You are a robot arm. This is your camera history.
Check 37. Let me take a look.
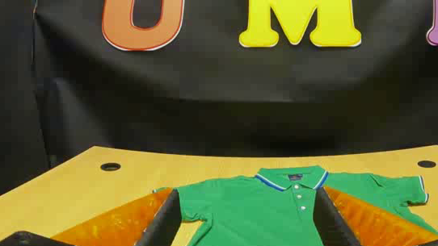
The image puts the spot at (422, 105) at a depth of 617 mm.
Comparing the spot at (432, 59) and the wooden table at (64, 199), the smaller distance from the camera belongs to the wooden table at (64, 199).
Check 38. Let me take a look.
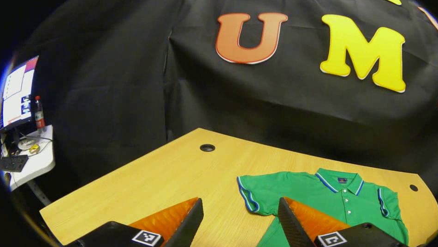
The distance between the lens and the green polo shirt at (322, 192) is 249 mm.
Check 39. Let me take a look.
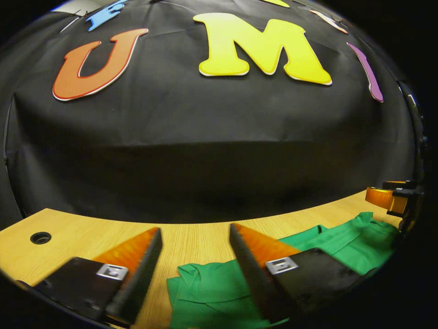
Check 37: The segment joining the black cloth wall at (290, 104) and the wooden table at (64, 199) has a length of 627 mm.
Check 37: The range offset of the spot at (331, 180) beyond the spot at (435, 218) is 210 mm.
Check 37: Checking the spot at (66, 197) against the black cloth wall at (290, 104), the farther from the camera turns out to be the black cloth wall at (290, 104).
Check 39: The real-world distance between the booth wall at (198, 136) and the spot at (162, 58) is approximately 243 mm.
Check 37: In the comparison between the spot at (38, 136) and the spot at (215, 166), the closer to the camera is the spot at (215, 166).
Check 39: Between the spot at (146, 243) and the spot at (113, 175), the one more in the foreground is the spot at (146, 243).
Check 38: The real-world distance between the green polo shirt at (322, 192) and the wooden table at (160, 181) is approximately 400 mm.
